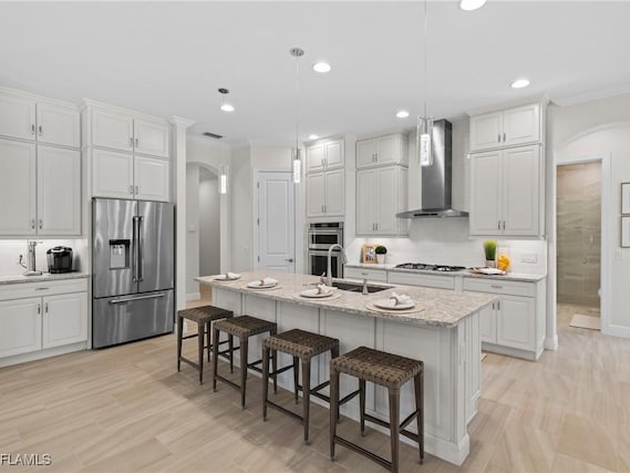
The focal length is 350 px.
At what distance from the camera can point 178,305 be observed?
4.74 metres

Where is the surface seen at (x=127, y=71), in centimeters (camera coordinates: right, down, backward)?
(-172, -152, -331)

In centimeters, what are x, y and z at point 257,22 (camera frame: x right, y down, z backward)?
(-40, -152, -252)

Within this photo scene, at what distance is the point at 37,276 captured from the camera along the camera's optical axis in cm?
384

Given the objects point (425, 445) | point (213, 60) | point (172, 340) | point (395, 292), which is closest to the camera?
point (425, 445)

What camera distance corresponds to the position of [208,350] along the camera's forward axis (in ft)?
11.6

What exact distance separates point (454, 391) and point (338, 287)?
52.4 inches

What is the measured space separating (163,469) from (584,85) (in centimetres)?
475

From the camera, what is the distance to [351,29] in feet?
8.42

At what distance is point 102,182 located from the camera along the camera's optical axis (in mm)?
4154

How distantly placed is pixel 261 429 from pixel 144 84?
335cm

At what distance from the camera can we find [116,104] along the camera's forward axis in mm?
4155

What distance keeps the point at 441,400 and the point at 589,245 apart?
209 inches

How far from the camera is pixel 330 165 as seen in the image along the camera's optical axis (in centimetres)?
552

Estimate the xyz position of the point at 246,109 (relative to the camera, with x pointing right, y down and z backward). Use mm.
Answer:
(-824, -1542, -4295)

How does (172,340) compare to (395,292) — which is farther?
(172,340)

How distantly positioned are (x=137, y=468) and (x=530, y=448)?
2360 millimetres

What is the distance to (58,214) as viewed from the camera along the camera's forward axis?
3.99 metres

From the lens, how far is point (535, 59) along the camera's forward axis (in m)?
2.93

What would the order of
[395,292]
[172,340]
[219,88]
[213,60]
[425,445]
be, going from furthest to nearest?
1. [172,340]
2. [219,88]
3. [213,60]
4. [395,292]
5. [425,445]

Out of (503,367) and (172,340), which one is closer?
(503,367)

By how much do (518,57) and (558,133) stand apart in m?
1.38

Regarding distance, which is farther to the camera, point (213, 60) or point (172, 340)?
point (172, 340)
